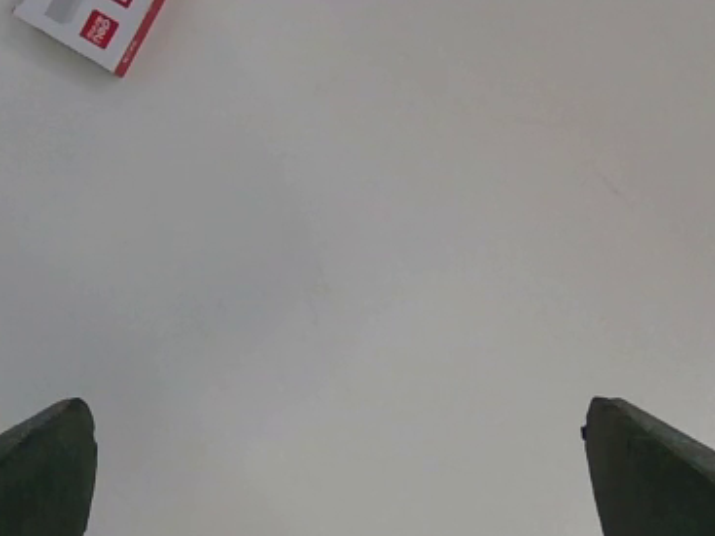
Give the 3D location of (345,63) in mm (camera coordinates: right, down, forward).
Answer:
(-4, -67, 281)

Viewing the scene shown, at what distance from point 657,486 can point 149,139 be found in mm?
217

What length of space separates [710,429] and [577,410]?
0.042 meters

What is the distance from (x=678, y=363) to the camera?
0.268 m

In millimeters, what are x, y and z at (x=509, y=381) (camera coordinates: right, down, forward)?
(49, 37, 273)

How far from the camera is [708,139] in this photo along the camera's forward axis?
27.0 cm

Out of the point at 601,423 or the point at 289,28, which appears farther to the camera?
the point at 289,28

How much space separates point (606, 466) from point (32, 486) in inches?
3.57

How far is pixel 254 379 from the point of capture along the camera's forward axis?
280 mm

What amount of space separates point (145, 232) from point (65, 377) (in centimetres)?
5.7

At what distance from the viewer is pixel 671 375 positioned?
0.268 metres

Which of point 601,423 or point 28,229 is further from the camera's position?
point 28,229

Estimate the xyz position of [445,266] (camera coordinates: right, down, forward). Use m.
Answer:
(0.028, 0.000, 0.276)

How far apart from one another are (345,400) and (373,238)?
0.178 ft

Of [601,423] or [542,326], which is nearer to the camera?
[601,423]

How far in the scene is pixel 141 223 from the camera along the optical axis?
0.936 ft

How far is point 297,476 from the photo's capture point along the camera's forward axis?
0.913 ft

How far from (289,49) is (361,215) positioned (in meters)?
0.060

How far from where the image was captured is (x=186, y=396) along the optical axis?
11.12 inches

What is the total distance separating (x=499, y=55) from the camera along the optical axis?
0.907 ft

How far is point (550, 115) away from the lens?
0.274m
